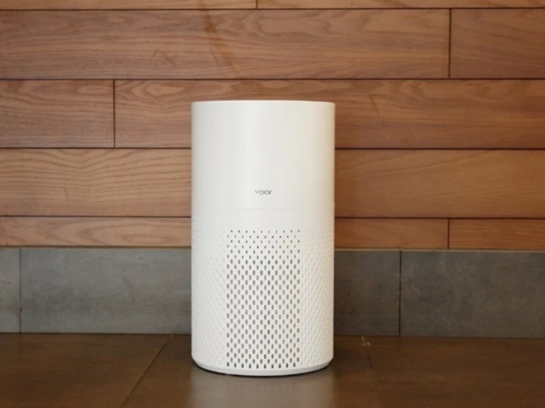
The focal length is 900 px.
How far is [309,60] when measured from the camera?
2.52m

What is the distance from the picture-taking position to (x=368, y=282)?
2541 mm

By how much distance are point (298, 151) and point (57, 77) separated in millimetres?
841

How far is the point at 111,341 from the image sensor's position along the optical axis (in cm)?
247

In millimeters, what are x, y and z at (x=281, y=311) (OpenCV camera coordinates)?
(20, 255, 2117)

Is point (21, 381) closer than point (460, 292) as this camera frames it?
Yes

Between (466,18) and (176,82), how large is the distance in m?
0.83

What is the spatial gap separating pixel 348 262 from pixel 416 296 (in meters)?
0.22

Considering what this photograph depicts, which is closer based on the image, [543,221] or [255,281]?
[255,281]

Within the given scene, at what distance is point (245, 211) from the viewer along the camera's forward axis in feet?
6.87

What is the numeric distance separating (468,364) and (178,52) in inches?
45.6

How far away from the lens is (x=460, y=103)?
2.52m

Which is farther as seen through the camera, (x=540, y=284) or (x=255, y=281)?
(x=540, y=284)

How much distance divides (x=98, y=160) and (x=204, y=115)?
557 mm

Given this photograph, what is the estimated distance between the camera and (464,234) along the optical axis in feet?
8.35

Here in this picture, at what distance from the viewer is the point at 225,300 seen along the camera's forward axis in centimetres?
213

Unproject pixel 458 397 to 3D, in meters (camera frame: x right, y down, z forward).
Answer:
(0.41, 0.42, 1.96)

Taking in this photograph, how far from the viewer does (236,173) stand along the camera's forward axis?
6.85 feet

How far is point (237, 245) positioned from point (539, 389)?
761mm

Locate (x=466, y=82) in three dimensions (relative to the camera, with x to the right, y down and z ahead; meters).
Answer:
(0.54, -0.34, 2.51)

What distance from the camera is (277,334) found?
2.12m
